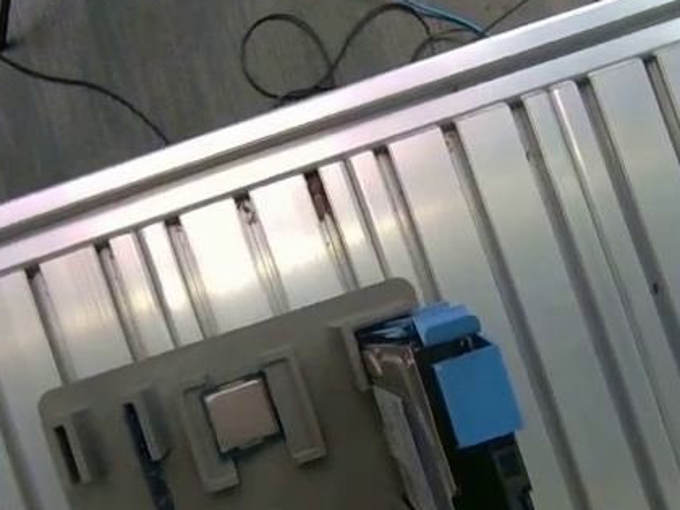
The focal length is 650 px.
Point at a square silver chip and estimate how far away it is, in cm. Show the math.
Pixel: (242, 413)
Endpoints: (231, 384), (251, 444)
Span in pixels = √((251 − 231)² + (444 − 384)²) = 63 px
Real span ≈ 3.2 cm
Depth = focal length × real span / span in pixels = 650 × 3.2 / 63 = 33.0 cm
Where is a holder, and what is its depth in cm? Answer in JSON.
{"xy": [311, 347], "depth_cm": 33.7}
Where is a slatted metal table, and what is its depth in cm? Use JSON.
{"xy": [619, 250], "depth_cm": 35.3}
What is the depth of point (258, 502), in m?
0.336
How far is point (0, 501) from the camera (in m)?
0.343
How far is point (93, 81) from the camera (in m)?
1.201
